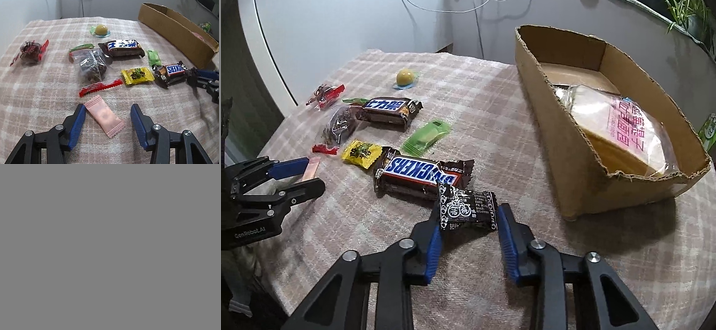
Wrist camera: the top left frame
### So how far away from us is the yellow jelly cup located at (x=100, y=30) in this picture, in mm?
210mm

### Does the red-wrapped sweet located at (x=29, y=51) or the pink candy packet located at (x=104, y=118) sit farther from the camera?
the red-wrapped sweet

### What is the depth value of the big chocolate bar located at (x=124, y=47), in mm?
167mm

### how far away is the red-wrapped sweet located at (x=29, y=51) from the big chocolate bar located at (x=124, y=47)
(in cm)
15.6cm

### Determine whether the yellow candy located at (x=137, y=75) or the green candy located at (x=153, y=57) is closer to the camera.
the yellow candy

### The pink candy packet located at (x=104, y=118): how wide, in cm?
2.0cm

